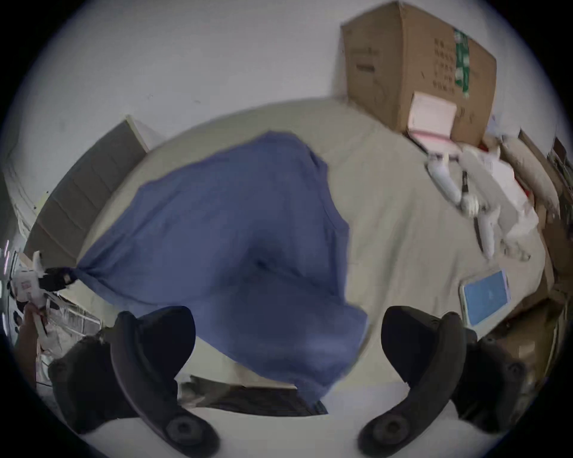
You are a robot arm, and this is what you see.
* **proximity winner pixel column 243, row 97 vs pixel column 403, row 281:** Pixel column 403, row 281
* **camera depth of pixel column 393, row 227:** 22.0 centimeters
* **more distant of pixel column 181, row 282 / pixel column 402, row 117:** Pixel column 402, row 117
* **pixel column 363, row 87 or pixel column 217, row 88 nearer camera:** Pixel column 363, row 87
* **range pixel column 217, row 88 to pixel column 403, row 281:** 122.7 centimeters
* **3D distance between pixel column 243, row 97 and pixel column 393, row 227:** 109.1 centimeters
